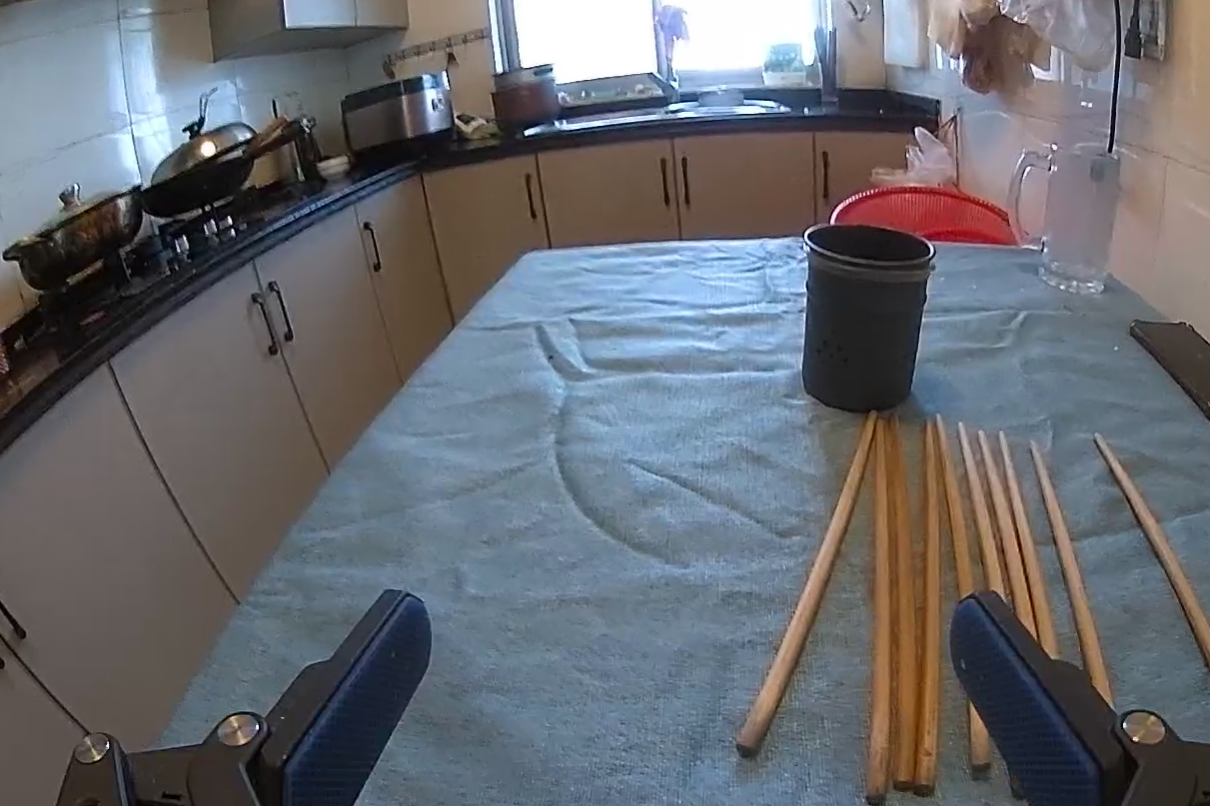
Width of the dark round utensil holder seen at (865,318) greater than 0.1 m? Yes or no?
no

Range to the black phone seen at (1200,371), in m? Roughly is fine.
0.38 m

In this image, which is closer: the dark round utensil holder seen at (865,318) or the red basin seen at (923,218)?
the dark round utensil holder

